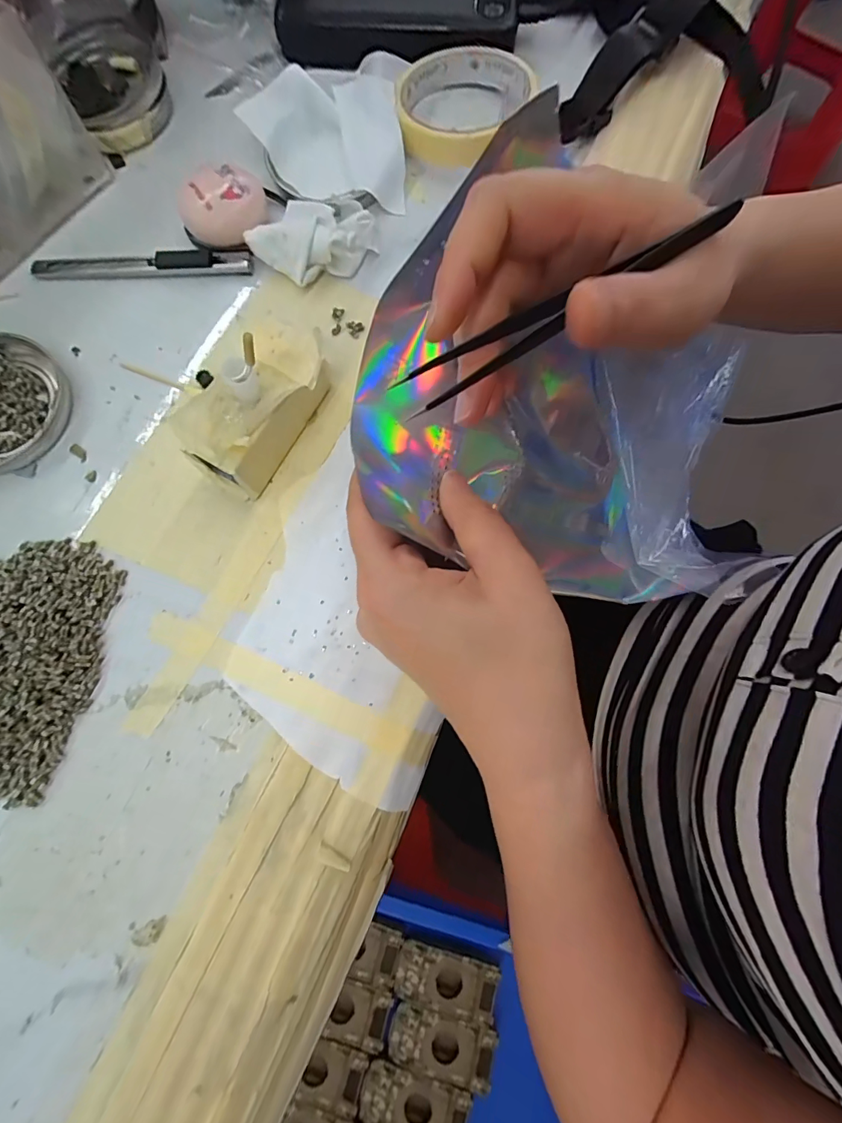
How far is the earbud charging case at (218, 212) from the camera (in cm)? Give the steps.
Opposite edges: (179, 207), (268, 207)
True size parallel to the image plane: about 5.2 cm
Apparent size = 268 - 179 = 89 px
Focal length: about 430 px
Depth = focal length * true size / apparent size = 430 * 5.2 / 89 = 25.1 cm
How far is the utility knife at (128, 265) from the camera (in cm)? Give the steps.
Opposite edges: (30, 267), (253, 261)
True size parallel to the image plane: about 13.1 cm
Apparent size = sqrt((253 - 30)^2 + (267 - 261)^2) = 223 px
Depth = focal length * true size / apparent size = 430 * 13.1 / 223 = 25.3 cm
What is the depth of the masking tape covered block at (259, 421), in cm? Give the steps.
Opposite edges: (306, 331), (211, 474)
True size parallel to the image plane: about 8.6 cm
Apparent size = sqrt((306 - 211)^2 + (474 - 331)^2) = 172 px
Depth = focal length * true size / apparent size = 430 * 8.6 / 172 = 21.5 cm
